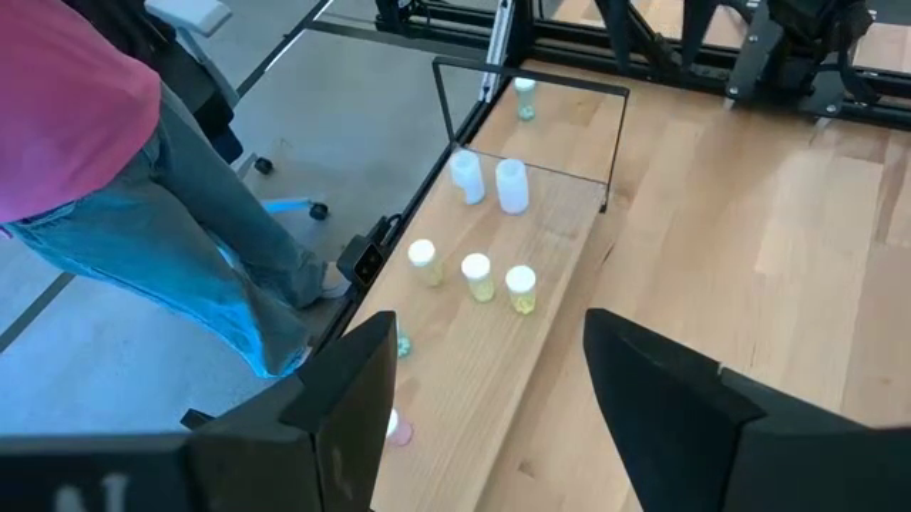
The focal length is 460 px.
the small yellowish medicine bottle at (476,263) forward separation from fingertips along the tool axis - 31 cm.
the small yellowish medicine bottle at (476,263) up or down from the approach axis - Down.
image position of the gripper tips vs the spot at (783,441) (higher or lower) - Higher.
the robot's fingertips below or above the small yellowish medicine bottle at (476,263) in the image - Below.
